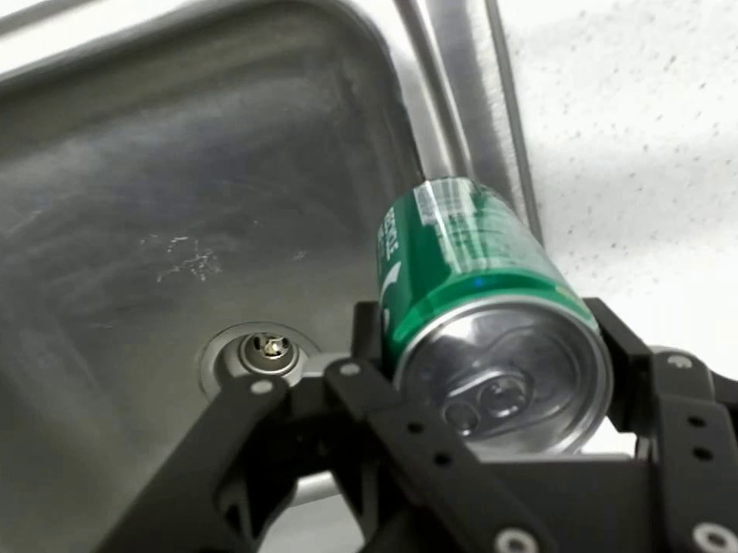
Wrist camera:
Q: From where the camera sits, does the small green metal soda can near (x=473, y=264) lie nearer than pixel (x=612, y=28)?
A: Yes
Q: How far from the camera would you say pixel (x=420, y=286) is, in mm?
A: Pixel (x=420, y=286) sits about 142 mm away.
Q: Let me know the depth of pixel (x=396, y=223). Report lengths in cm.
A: Pixel (x=396, y=223) sits about 18.8 cm away.
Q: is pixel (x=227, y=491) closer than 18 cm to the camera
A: Yes
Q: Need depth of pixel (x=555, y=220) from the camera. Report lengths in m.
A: Close to 0.301 m.
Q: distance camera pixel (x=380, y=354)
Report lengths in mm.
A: 135 mm, roughly.
